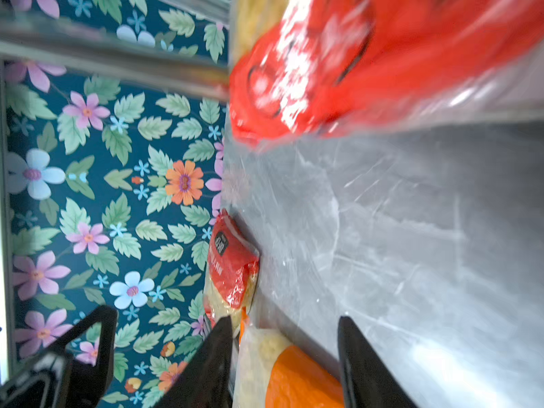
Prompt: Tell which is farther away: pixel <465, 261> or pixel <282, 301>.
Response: pixel <282, 301>

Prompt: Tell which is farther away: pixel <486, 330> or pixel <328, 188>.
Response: pixel <328, 188>

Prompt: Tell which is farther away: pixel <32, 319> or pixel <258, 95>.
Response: pixel <32, 319>

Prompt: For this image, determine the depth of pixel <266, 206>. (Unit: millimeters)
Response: 343

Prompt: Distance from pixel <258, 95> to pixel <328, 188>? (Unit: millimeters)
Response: 135

